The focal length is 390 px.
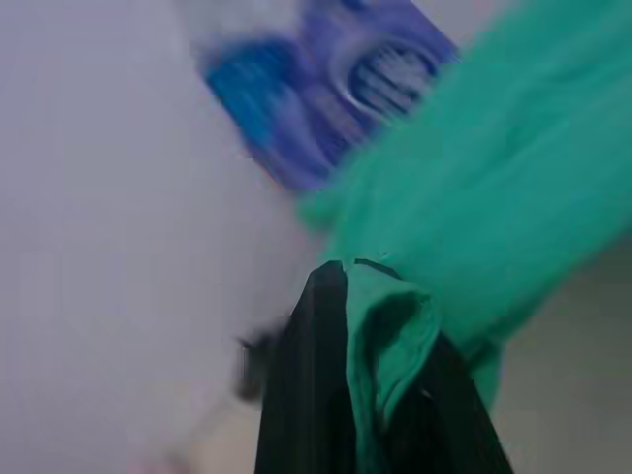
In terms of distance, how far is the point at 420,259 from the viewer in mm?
90

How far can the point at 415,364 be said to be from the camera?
61 mm

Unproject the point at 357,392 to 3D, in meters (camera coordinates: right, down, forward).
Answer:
(0.006, 0.024, 0.060)

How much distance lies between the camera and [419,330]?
6.5 cm

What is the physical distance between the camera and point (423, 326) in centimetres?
6.5

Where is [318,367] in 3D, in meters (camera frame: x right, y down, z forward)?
(0.000, 0.020, 0.059)

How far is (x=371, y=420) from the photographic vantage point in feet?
0.198

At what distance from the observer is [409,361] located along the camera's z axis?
0.062m

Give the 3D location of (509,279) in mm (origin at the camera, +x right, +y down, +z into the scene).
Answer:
(41, 9, 83)

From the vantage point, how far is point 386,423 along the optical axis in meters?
0.060

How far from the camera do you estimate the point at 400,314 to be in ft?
0.221

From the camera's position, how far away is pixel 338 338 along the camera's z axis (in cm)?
6.3
